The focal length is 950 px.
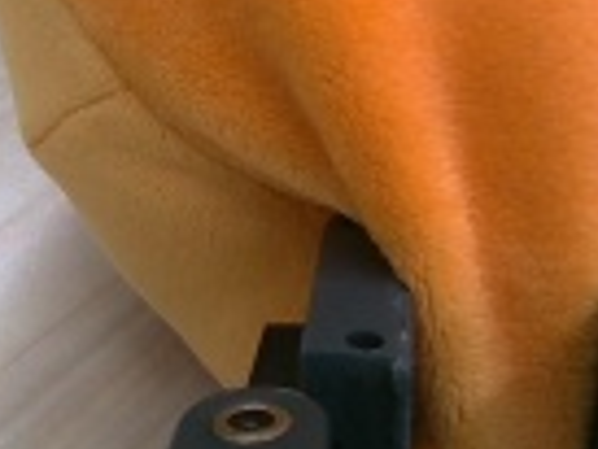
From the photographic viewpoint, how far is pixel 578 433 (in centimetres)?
9.0

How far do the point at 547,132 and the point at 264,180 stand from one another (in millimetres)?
28

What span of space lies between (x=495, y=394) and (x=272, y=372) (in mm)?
21

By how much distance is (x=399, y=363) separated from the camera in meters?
0.075

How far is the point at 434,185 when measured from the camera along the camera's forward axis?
8.3 centimetres

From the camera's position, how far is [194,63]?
0.285 feet

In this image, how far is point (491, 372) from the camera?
87mm

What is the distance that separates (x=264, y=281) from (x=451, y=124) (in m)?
0.032

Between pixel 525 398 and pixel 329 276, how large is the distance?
2.2cm

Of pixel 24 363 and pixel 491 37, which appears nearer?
pixel 491 37

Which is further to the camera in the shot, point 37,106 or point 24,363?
point 24,363

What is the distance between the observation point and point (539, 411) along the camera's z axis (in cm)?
8.9

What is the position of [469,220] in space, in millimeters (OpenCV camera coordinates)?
(15, 0, 83)

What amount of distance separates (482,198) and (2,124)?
121 millimetres

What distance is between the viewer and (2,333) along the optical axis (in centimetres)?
15.4

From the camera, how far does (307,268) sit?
10.2cm

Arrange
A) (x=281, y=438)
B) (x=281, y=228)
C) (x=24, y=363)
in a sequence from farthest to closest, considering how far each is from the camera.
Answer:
(x=24, y=363)
(x=281, y=228)
(x=281, y=438)

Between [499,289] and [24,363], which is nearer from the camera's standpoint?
[499,289]

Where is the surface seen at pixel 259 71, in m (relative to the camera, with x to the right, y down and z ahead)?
(-0.003, -0.014, 0.086)

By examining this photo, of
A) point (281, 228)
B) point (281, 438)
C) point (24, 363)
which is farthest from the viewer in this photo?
point (24, 363)

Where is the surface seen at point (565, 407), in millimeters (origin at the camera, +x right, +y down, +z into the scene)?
(26, 18, 89)

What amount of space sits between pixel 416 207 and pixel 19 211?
104 millimetres

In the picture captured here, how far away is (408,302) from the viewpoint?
8.4 centimetres
